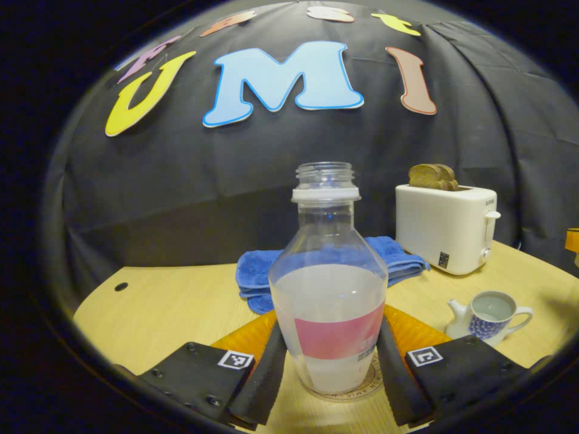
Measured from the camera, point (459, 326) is 4 in away.
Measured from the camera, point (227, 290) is 14 in away.
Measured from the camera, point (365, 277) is 3 in away.
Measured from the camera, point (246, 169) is 16 in away.
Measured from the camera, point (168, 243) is 19 in away.
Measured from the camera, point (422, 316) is 7 in away.
